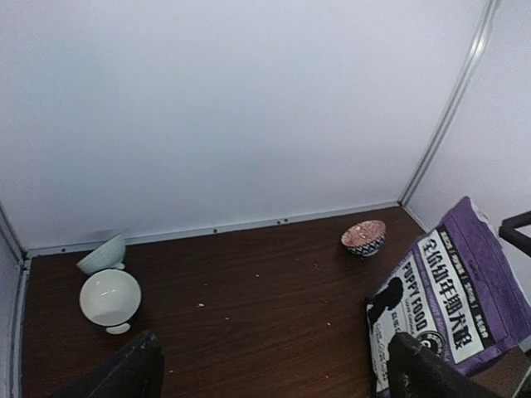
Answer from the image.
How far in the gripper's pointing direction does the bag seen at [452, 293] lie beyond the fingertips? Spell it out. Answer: nineteen centimetres
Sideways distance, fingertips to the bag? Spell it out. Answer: right twenty-five centimetres
